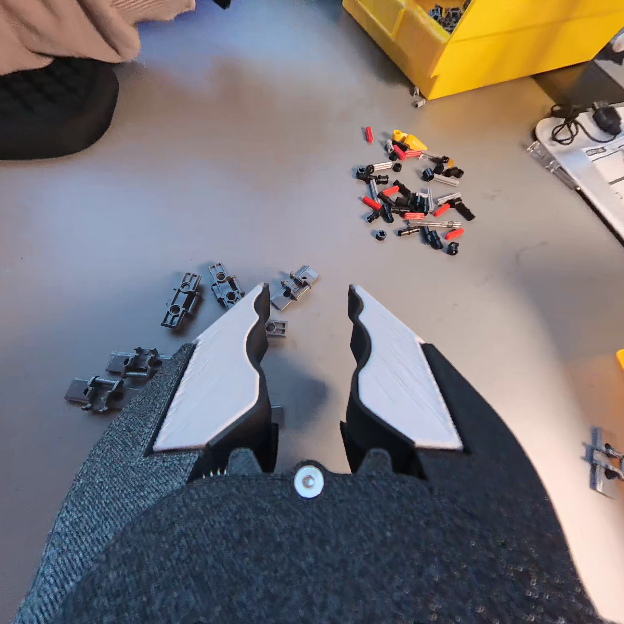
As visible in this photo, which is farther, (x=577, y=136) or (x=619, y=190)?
(x=577, y=136)

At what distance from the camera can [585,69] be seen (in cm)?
32.6

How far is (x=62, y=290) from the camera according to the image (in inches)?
6.45

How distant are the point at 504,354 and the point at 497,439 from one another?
0.144 m

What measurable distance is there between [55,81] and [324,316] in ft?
0.897

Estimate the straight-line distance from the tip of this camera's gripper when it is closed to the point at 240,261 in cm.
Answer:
6.3

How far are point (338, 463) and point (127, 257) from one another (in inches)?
7.33

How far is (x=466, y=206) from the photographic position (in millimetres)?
224

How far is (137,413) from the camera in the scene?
0.069m

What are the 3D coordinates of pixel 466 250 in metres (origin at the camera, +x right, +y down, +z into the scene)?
(0.122, -0.049, 0.207)

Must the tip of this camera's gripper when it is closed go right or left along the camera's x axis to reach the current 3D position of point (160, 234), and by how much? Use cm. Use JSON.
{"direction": "left", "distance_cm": 10.7}

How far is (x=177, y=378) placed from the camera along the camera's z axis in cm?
7.9

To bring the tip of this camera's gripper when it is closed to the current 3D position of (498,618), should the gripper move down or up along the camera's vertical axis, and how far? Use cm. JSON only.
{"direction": "down", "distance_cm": 5.8}

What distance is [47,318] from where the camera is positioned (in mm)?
157

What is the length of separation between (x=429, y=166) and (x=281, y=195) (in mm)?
139

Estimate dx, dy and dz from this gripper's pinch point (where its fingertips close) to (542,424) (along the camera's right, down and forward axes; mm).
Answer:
(144, 85, 11)

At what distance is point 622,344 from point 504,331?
9.1 cm

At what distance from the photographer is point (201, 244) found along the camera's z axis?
0.186m

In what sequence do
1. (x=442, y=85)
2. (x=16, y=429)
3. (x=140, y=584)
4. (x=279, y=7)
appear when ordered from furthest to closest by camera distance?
(x=279, y=7) > (x=442, y=85) > (x=16, y=429) > (x=140, y=584)

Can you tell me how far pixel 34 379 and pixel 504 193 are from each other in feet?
1.204

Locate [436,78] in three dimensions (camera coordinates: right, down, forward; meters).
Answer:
(0.119, -0.224, 0.251)

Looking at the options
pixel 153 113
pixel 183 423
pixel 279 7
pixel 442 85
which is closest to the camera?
pixel 183 423

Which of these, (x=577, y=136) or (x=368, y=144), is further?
(x=577, y=136)

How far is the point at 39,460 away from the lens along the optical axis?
13.2 cm

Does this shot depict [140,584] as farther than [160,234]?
No

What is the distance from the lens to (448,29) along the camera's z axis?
0.299 m

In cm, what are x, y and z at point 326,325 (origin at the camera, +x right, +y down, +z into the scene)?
(0.9, 0.9, 17.4)
